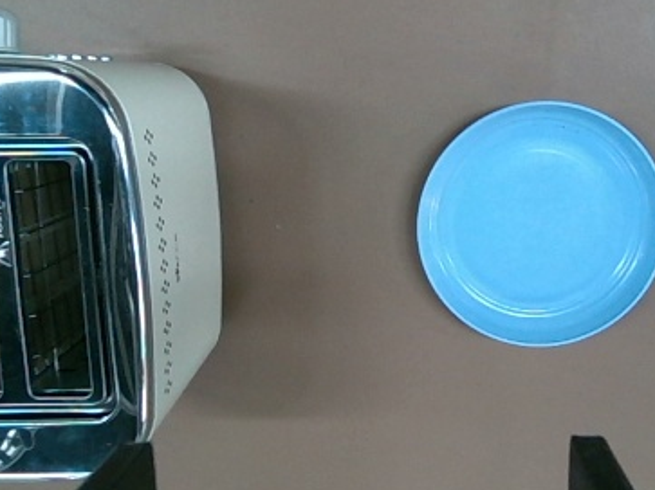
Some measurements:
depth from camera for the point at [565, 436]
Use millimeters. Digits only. 599
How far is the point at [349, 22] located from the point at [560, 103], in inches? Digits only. 6.9
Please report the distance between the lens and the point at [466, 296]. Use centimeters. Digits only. 56.4
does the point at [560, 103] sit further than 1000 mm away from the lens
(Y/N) N.
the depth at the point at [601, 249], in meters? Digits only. 0.546
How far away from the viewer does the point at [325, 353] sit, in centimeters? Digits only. 60.3
